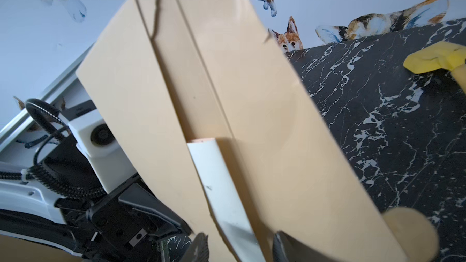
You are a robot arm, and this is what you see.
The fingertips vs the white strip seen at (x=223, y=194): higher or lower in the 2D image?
lower
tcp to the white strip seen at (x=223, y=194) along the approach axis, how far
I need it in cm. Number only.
1.0
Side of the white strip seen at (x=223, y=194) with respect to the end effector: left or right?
left
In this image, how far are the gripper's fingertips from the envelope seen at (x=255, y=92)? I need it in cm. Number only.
7.5
